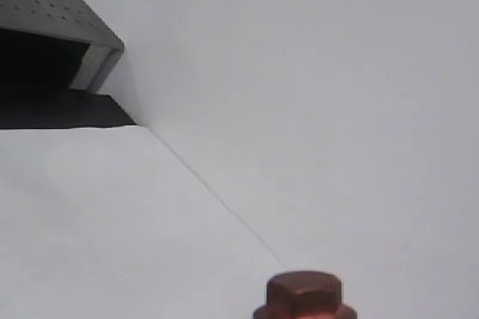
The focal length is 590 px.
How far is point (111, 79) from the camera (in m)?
0.79
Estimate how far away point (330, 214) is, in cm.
67.2
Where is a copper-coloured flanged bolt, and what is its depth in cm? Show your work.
Pixel: (302, 308)
Edges: (264, 305), (345, 305)
Apparent size = 345 - 264 = 81 px
True size ≈ 1.6 cm
Distance = focal length · true size / apparent size = 590 · 1.6 / 81 = 11.7 cm
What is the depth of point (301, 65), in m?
0.66
